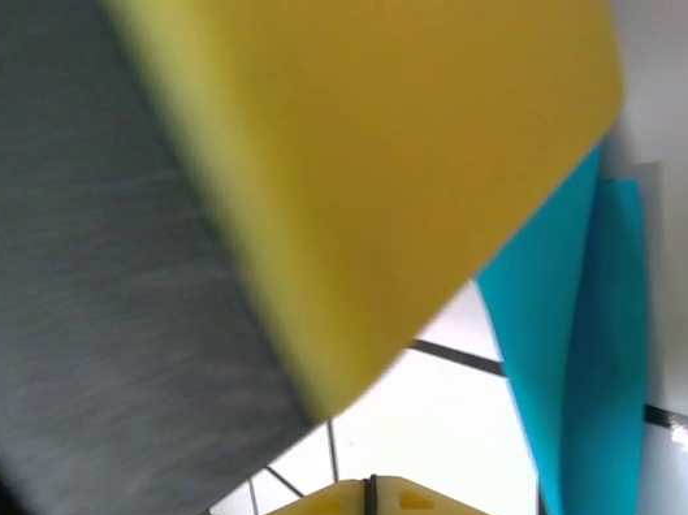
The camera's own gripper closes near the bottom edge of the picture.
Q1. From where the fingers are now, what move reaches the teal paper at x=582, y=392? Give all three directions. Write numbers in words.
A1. Five centimetres to the right, one centimetre up, three centimetres forward

